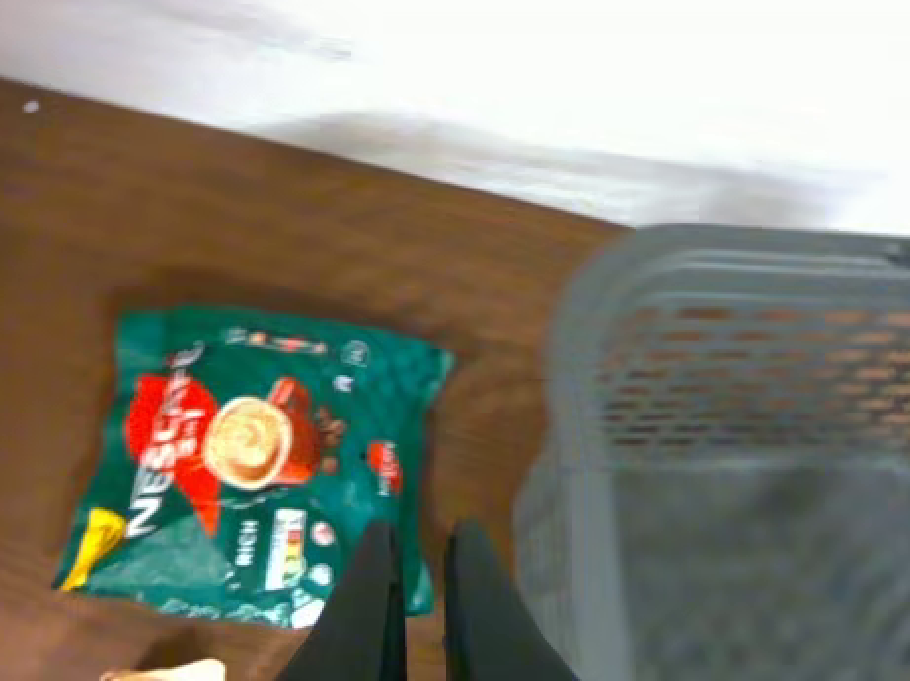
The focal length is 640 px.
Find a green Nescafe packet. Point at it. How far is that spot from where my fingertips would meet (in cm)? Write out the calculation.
Where the fingertips would meet: pixel (442, 554), depth ≈ 9.5 cm
Green Nescafe packet: pixel (249, 464), depth ≈ 39.8 cm
Ahead = object depth - fingertip depth = 39.8 - 9.5 = 30.3 cm
Right of the fingertips ≈ -12.3 cm
Down from the fingertips ≈ 5.2 cm
Distance = √(ahead² + right² + down²) = √(30.3² + (-12.3)² + 5.2²) = 33.1 cm
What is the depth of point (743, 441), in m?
0.487
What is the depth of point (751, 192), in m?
0.548
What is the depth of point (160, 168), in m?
0.578
